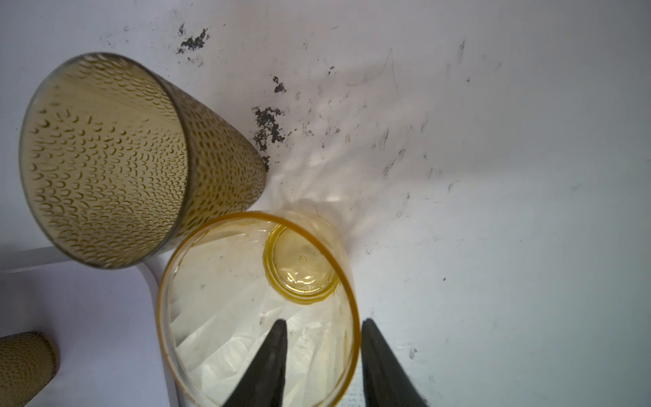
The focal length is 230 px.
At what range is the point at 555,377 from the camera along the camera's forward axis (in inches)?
6.10

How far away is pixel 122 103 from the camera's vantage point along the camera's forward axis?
0.11 metres

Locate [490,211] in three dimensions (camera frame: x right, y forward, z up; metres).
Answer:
(0.113, 0.156, -0.008)

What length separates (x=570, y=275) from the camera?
0.494ft

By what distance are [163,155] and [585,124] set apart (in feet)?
0.88

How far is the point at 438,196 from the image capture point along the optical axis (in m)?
0.16

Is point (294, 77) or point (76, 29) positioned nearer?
point (294, 77)

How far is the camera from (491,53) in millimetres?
151

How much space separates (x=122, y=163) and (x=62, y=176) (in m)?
0.03

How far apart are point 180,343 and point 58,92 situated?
0.11 meters

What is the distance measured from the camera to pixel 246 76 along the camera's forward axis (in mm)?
177

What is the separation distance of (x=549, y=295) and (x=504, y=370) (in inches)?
2.28

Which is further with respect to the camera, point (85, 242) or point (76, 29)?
point (76, 29)

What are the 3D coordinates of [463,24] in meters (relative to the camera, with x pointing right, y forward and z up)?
(0.093, 0.153, 0.110)

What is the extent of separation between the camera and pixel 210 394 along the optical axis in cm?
9.6

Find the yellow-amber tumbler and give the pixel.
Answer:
(217,299)

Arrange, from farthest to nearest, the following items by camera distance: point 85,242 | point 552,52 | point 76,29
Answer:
point 76,29, point 552,52, point 85,242

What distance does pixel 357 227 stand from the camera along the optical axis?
0.558 ft
